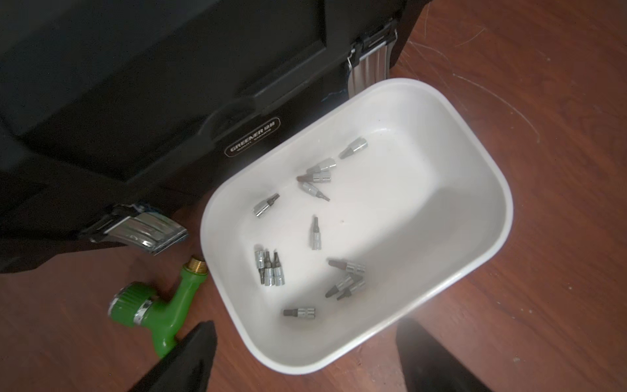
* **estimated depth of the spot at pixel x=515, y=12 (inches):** 11
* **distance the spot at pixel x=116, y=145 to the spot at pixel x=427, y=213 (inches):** 11
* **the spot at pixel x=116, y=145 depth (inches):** 5
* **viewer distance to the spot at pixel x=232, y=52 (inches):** 5
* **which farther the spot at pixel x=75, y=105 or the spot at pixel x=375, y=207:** spot at pixel x=375, y=207
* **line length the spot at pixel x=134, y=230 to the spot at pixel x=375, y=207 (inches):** 9
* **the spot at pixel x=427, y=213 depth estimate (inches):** 9
